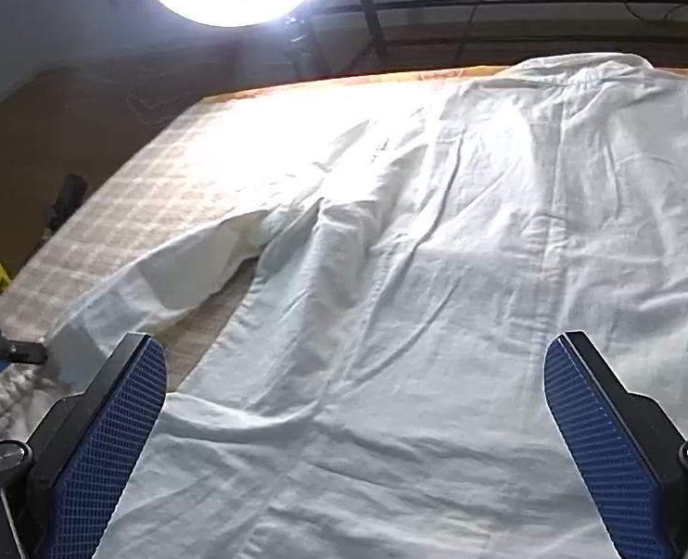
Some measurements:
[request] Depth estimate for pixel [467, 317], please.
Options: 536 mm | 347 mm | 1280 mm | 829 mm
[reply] 347 mm
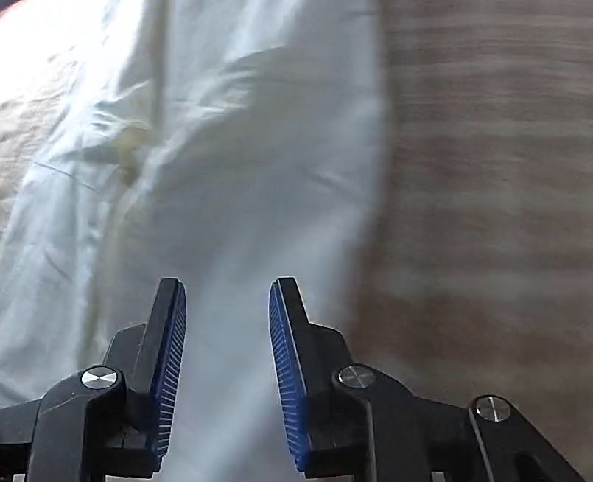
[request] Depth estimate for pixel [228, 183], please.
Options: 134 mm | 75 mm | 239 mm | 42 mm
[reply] 239 mm
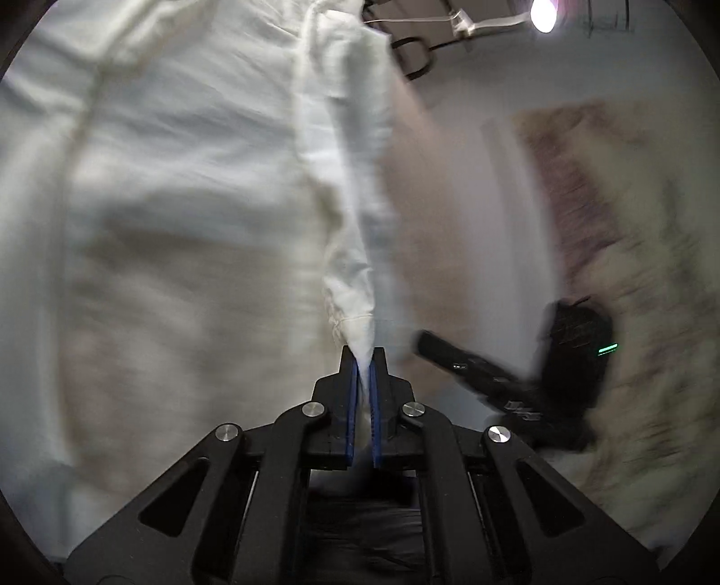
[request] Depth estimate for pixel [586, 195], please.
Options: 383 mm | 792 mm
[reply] 792 mm
